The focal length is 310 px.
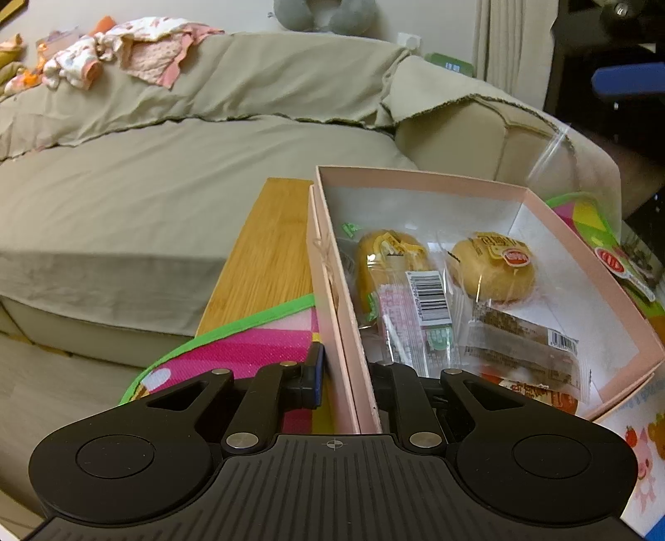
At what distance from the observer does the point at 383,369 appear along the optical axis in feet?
0.31

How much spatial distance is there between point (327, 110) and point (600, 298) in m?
0.82

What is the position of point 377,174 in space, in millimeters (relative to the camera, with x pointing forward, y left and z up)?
(200, -30, 66)

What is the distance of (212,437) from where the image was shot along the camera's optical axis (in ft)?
0.22

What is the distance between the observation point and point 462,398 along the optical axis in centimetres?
7.4

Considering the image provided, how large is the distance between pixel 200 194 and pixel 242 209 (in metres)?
0.09

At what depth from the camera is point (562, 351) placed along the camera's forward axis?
5.82 inches

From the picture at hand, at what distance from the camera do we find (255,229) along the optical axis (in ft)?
0.90

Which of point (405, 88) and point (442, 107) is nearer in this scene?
point (442, 107)

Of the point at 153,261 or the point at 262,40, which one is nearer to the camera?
the point at 153,261

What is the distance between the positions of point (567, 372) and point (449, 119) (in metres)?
0.45

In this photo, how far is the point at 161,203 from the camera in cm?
42.8

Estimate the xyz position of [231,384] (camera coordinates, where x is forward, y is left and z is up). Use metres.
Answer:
(0.088, 0.031, -0.034)

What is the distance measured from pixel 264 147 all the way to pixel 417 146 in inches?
12.57

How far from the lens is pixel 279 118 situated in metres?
0.74

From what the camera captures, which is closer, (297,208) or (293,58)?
(297,208)

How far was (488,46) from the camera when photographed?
26.65 inches

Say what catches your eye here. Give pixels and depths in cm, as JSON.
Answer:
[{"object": "open pink cardboard box", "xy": [419, 179], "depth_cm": 20.5}, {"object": "bright striped play mat", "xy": [249, 345], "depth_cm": 17.2}, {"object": "wooden bench", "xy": [265, 258], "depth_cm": 24.4}]
